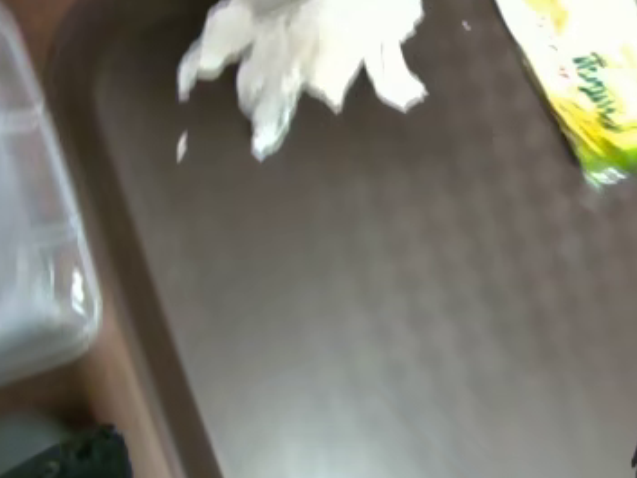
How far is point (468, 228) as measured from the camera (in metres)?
0.258

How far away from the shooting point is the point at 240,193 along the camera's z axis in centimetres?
25.0

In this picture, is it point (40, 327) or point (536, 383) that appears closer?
point (40, 327)

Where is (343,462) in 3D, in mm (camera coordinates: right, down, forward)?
(11, 97, 251)

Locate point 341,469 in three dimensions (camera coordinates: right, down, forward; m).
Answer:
(0.010, 0.100, 0.251)

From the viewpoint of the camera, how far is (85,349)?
0.242 m

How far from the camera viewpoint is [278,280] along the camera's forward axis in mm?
250

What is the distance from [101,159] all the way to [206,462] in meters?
0.130

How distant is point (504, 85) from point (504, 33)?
2.4 centimetres

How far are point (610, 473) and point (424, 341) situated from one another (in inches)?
4.44

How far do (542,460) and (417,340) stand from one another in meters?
0.083

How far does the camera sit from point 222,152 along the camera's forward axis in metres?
0.249

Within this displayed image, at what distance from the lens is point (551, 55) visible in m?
0.254

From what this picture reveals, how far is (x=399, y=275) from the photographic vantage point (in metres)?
0.255

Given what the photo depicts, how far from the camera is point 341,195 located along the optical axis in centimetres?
25.3

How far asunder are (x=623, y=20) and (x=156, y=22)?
0.203 metres

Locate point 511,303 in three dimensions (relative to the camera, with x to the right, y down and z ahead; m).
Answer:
(0.088, 0.030, 0.259)

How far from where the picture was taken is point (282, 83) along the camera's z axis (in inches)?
9.53

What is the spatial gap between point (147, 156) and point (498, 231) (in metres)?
0.154
